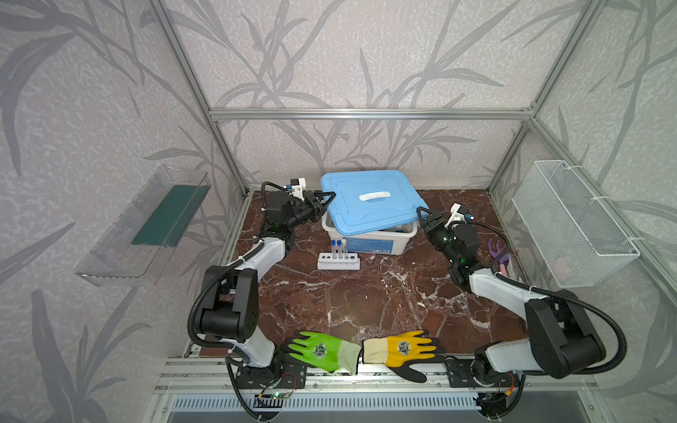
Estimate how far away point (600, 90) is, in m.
0.73
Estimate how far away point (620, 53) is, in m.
0.68
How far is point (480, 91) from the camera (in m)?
0.93
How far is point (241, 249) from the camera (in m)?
1.04
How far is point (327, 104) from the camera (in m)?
0.96
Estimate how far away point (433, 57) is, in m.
0.85
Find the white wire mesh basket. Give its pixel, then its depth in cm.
(577, 238), 65.0 cm
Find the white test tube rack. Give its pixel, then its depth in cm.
(327, 261), 96.7 cm
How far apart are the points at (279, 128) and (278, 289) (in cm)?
62.6
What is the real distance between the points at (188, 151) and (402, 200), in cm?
75.8
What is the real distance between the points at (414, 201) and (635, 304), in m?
0.61
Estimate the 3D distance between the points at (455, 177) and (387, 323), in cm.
76.6
